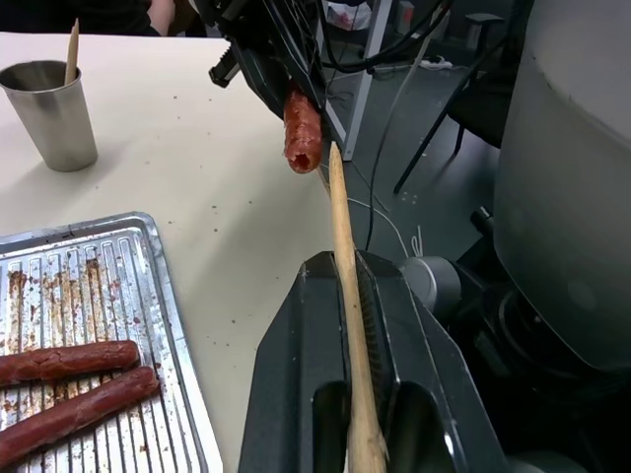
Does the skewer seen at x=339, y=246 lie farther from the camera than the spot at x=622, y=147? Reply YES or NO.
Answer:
NO
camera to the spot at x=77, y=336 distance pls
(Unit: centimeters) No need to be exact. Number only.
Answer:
27
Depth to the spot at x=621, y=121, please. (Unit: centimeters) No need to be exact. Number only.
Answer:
17
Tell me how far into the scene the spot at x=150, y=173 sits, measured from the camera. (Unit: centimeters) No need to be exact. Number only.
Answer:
40
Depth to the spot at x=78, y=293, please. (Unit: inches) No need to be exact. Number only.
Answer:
11
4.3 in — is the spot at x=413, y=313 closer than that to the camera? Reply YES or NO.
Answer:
YES
